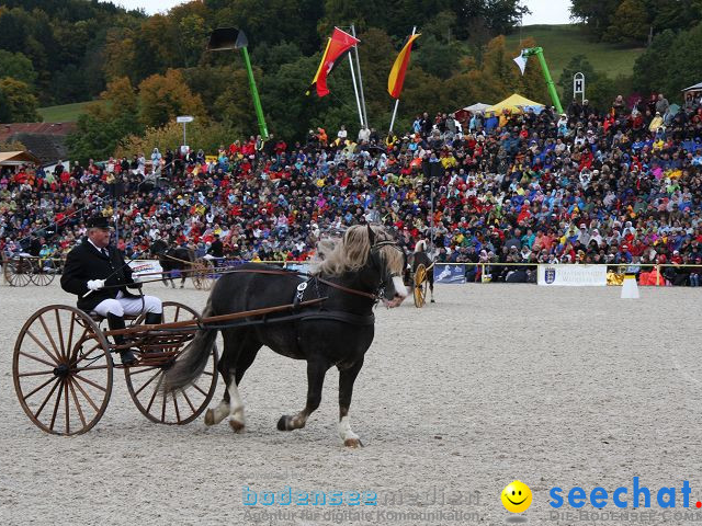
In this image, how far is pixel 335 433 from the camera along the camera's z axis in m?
8.26

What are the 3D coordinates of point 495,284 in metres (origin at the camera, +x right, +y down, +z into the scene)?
(4.34, 0.64, 29.94)

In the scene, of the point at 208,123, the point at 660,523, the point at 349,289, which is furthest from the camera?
the point at 208,123

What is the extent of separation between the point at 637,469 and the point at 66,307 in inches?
183

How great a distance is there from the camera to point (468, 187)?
33556 mm

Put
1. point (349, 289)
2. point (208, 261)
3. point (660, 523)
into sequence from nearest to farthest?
point (660, 523), point (349, 289), point (208, 261)

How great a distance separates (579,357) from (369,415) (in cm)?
484

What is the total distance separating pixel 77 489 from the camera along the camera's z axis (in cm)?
631

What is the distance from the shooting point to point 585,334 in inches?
620

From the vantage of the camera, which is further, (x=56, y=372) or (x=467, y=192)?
(x=467, y=192)

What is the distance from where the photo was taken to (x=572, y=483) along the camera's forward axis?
20.8 ft

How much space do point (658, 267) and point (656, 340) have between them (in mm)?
13967

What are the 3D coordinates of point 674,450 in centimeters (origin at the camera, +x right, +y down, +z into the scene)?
(238, 139, 731)

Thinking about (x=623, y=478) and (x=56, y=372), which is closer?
(x=623, y=478)

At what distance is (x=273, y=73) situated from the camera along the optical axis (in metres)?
78.4

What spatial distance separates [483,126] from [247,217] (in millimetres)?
9319

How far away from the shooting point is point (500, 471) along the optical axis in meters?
6.70

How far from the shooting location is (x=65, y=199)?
42.9 meters

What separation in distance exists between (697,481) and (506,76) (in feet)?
235

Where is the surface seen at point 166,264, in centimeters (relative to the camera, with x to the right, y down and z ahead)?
(-532, 5, 2869)

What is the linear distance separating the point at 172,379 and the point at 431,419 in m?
2.29

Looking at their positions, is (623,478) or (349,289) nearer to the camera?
(623,478)

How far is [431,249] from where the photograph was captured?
27370mm
